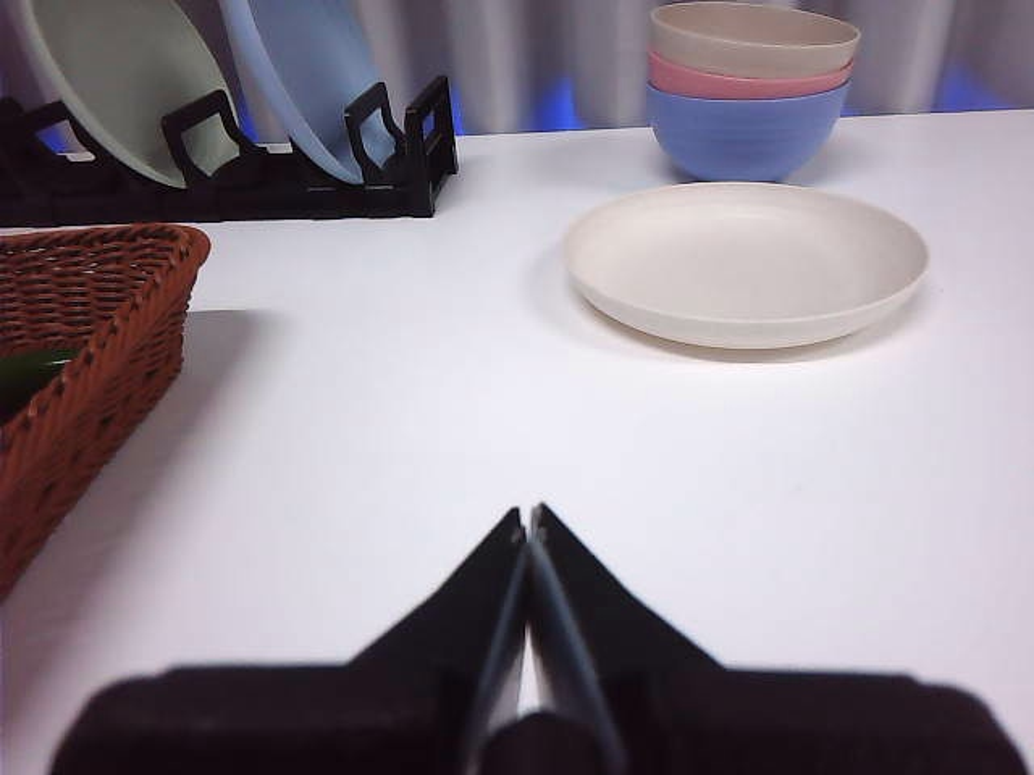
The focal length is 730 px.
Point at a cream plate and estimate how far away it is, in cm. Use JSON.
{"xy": [713, 265], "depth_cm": 45.3}
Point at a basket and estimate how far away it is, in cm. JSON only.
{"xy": [102, 294], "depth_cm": 38.8}
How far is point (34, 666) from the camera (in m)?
0.24
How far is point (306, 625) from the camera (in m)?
0.25
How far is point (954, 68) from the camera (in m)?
0.70
